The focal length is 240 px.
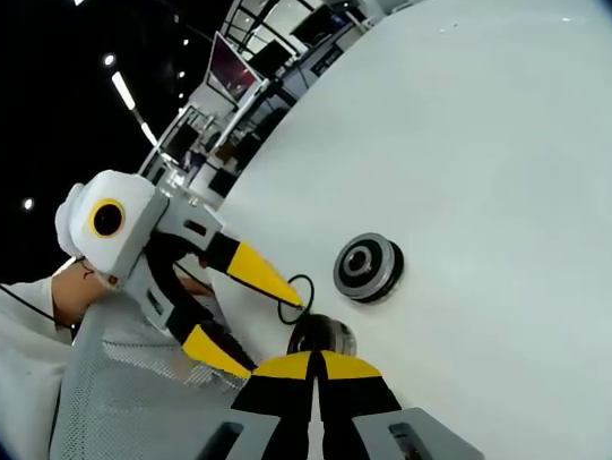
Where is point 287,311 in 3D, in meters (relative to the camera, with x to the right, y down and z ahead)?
(-0.015, 0.067, 0.191)

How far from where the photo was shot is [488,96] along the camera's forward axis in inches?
5.53

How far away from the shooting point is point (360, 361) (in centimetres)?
8.5

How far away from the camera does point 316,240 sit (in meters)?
0.214

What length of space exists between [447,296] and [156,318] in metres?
0.182

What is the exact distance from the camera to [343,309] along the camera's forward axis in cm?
15.2

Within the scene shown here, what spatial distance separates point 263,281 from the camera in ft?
0.426

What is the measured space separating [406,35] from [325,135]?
353 mm

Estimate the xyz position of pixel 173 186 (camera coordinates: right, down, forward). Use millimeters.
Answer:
(-2747, -903, 4369)

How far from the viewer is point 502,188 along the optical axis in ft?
0.347

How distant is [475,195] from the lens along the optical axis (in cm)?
11.9

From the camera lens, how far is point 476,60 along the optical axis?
169mm

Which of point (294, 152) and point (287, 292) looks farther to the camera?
point (294, 152)

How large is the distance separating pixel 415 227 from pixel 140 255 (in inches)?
7.91

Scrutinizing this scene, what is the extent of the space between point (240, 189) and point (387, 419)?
1.735 feet

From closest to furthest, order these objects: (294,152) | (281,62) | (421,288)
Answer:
(421,288), (294,152), (281,62)

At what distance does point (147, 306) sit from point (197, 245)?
2.46 inches

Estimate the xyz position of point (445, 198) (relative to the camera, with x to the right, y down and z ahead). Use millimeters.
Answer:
(90, -21, 136)

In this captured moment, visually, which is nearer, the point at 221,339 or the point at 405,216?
the point at 221,339

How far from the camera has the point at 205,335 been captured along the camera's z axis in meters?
0.122

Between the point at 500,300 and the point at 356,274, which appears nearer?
the point at 500,300

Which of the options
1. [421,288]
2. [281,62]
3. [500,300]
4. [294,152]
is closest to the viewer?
[500,300]

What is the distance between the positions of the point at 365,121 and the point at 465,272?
22.9 centimetres
